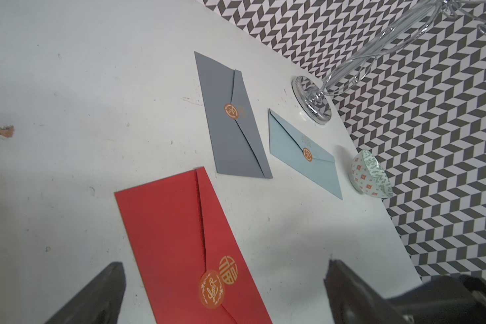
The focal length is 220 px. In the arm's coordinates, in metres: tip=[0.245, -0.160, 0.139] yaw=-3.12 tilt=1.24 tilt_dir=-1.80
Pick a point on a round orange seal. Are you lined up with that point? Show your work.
Round orange seal: pixel (212, 286)
Going straight down, the gripper lands at: (119, 297)
Error right in the picture ≈ 0.089 m
Error up in the picture ≈ 0.015 m
Picture right, in the arm's axes = (cos(yaw), sin(yaw)) = (cos(-3.12), sin(-3.12)) = (-1.000, -0.022)
Picture up, in the arm's axes = (-sin(yaw), cos(yaw)) = (0.022, -1.000)
Move = error right × picture right + error up × picture up = 0.089 × (-1.000, -0.022) + 0.015 × (0.022, -1.000) = (-0.089, -0.017) m
Goal = tip + move = (0.245, -0.160) + (-0.089, -0.017) = (0.156, -0.177) m
Distance to move = √((-0.089)² + (-0.017)²) = 0.091 m
Lined up (within 0.02 m)? 0.091 ≥ 0.02, so no
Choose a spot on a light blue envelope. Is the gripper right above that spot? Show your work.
Light blue envelope: pixel (287, 140)
Going straight down, the gripper lands at: (119, 297)
Error right in the picture ≈ 0.263 m
Error up in the picture ≈ 0.268 m
Picture right, in the arm's axes = (cos(yaw), sin(yaw)) = (cos(-3.12), sin(-3.12)) = (-1.000, -0.022)
Picture up, in the arm's axes = (-sin(yaw), cos(yaw)) = (0.022, -1.000)
Move = error right × picture right + error up × picture up = 0.263 × (-1.000, -0.022) + 0.268 × (0.022, -1.000) = (-0.257, -0.274) m
Goal = tip + move = (0.245, -0.160) + (-0.257, -0.274) = (-0.012, -0.434) m
Distance to move = √((-0.257)² + (-0.274)²) = 0.376 m
Lined up (within 0.02 m)? 0.376 ≥ 0.02, so no
